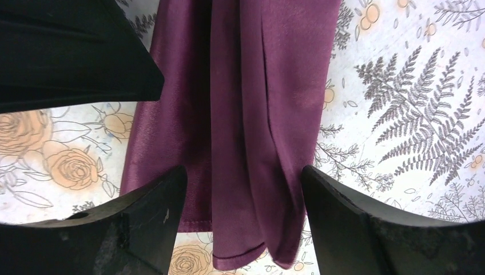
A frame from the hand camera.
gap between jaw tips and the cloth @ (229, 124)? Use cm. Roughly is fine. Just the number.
3
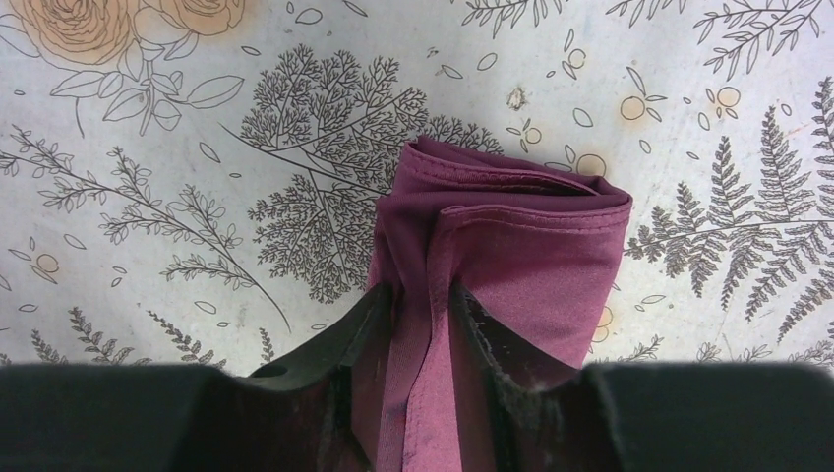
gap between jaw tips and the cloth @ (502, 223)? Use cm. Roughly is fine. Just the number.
4
